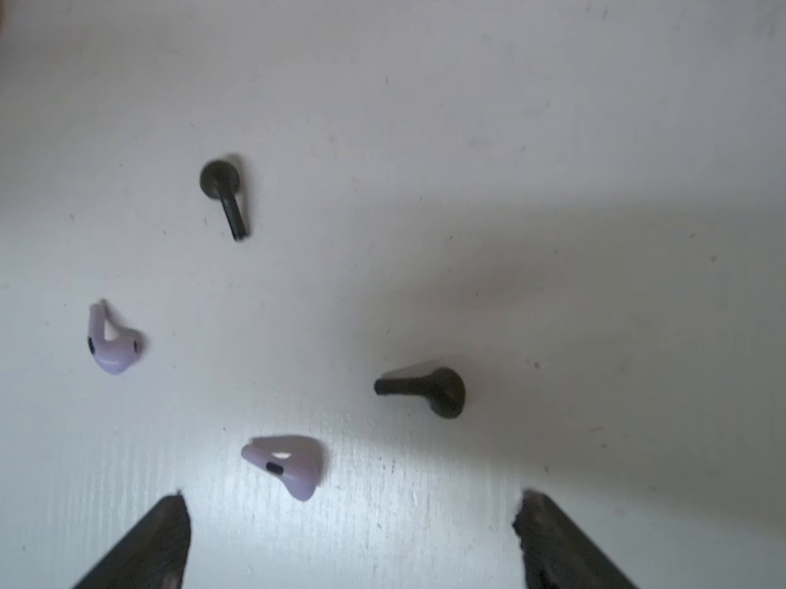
- Could you tell me how far to the left or right the lilac earbud @ 114,353 is from the fingers in cm? Count left as positive.
= +9.9
- What's the range from the camera to the lilac earbud @ 114,353 in cm?
= 18.2
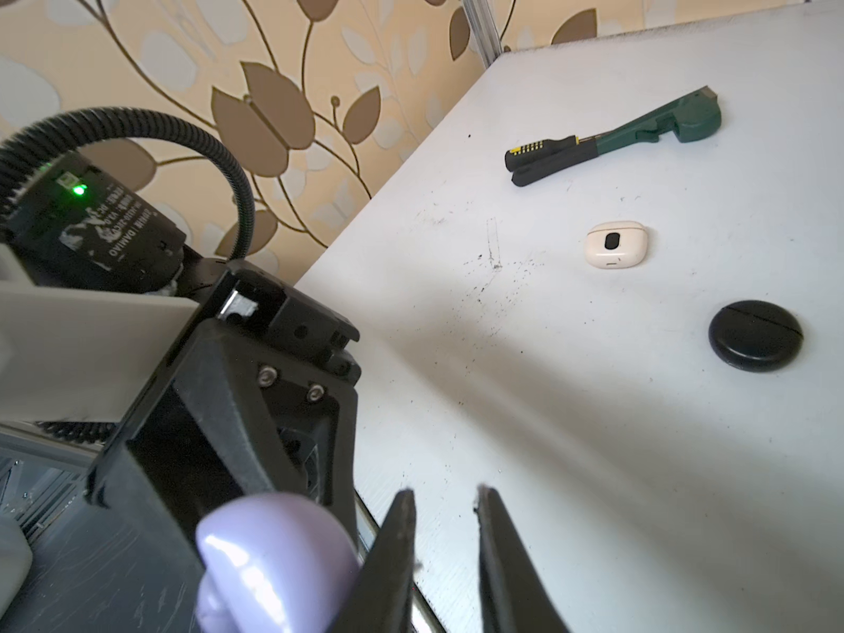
- Could you tell me how far to the left or right the lilac earbud @ 275,546 is from the fingers in cm? Use signs: + is left.
= +3.3
- What's the range from the camera to the lilac earbud @ 275,546 in cm?
= 7.1
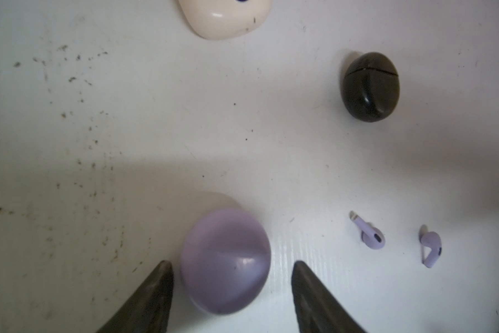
- Could you tell me how far to the left or right the tiny lilac plastic earbud @ 373,237 is from the fingers in cm? Count left as positive.
= -10.7
- What's the range from the camera to the lilac charging case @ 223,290 in cm?
= 8.6
